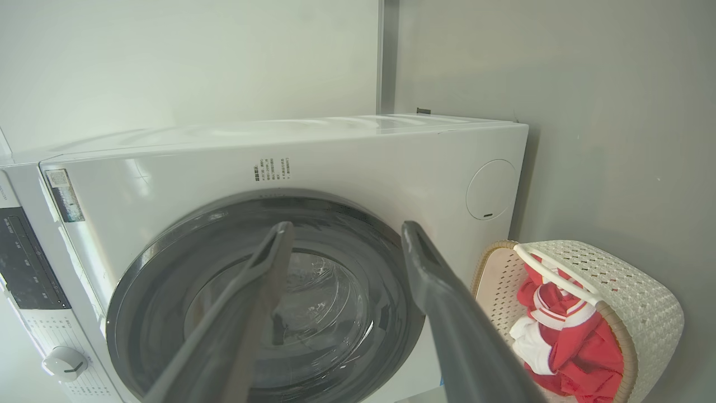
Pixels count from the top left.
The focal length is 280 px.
Q: What's the camera depth reading for the spot at 542,136, in m?
A: 0.463
Q: Depth-wise, the spot at 499,36 or the spot at 130,375: which comes first?
A: spot at 130,375
Q: how far away is the spot at 409,379 from the camera in this shot
Use m.
A: 0.610
Q: Which one is closer to the lens, the spot at 380,365 or the spot at 569,63, in this image?
A: spot at 569,63
Q: What distance is the spot at 403,41 from the camera at, in m?
A: 0.916
Q: What's the length of the vector from the spot at 409,379 to the spot at 130,375, in m?
A: 0.516
